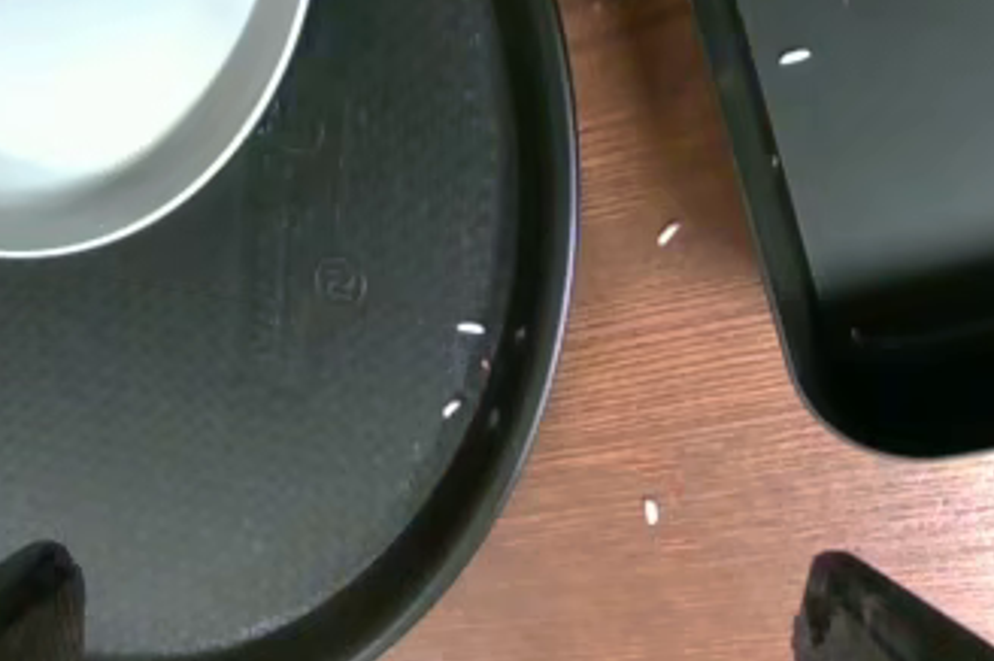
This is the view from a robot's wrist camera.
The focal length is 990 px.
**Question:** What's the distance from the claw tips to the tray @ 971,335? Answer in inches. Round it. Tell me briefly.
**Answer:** The Euclidean distance from the gripper fingertips to the tray @ 971,335 is 7 inches.

